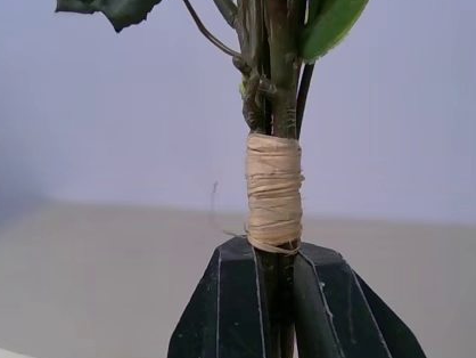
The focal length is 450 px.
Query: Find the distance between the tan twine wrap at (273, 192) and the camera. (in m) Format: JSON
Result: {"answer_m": 0.091}
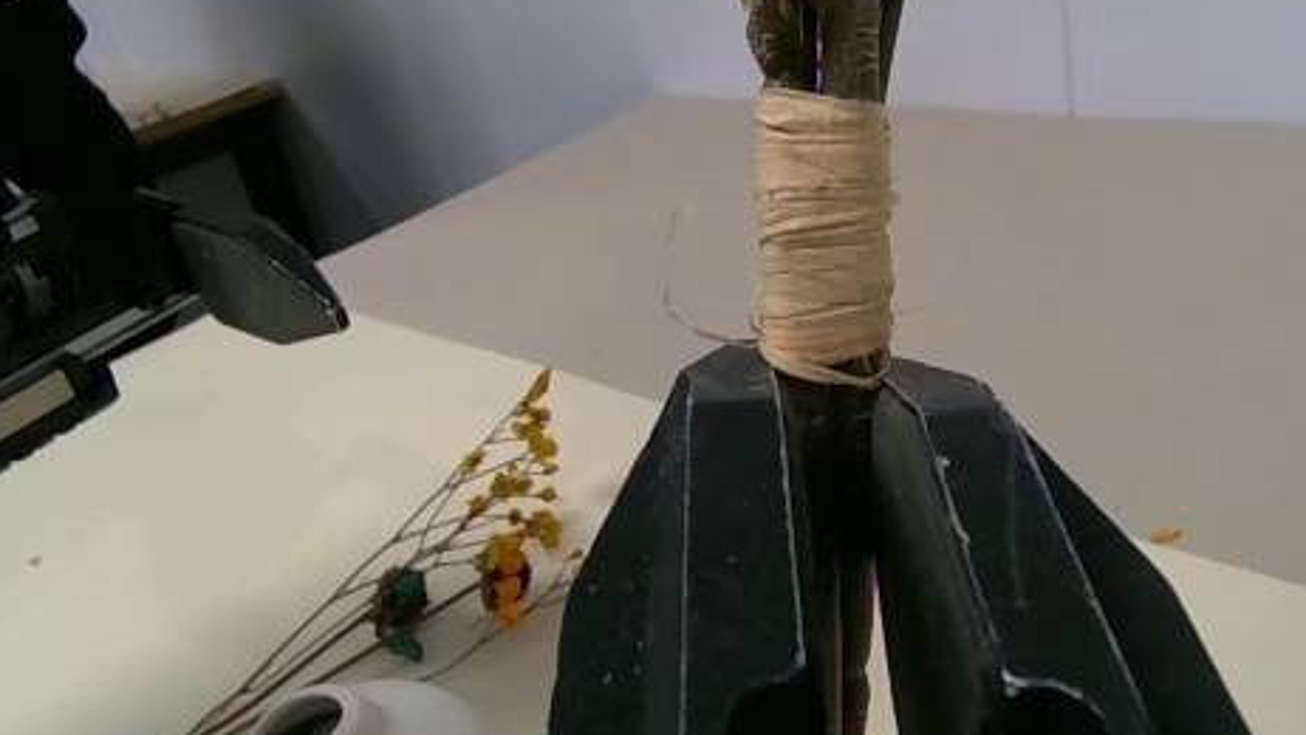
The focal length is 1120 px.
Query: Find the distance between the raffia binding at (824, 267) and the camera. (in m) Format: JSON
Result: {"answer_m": 0.089}
